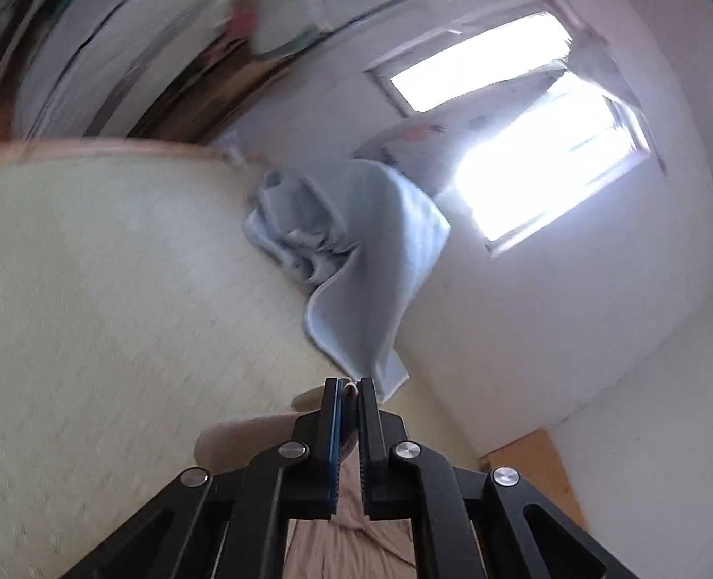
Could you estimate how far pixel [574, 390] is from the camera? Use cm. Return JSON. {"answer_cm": 137.6}
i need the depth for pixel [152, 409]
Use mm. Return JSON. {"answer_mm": 292}
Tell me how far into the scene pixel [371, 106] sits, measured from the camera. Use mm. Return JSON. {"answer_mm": 1030}
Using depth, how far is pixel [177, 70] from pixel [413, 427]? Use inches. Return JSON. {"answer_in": 48.0}
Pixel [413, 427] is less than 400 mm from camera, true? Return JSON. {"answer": false}
